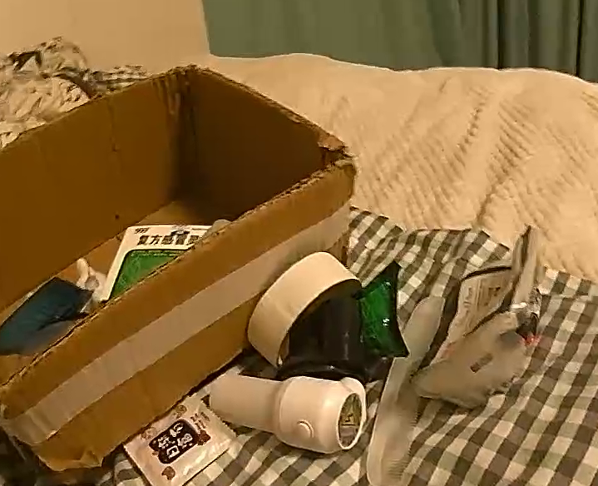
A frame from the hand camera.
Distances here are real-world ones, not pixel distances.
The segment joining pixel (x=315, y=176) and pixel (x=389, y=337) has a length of 114 millimeters.
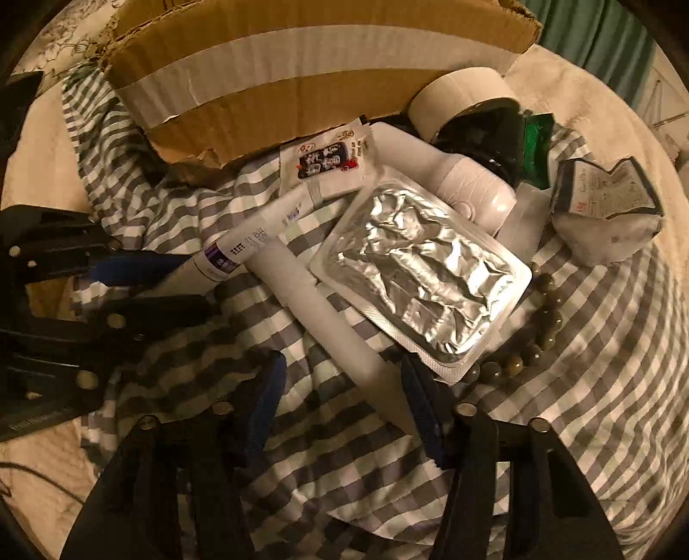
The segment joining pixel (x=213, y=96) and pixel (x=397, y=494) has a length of 191 millimeters.
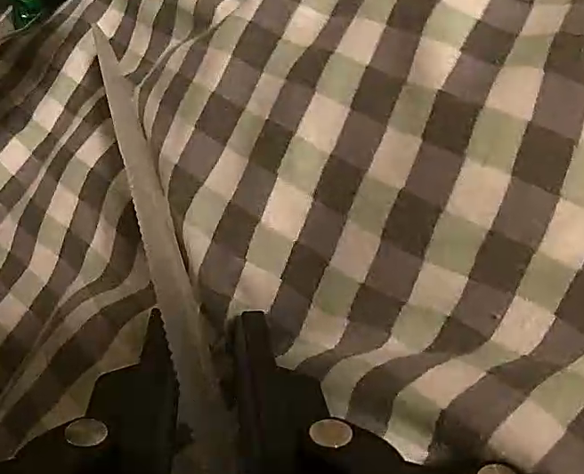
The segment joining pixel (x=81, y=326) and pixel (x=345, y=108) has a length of 84 millimeters.
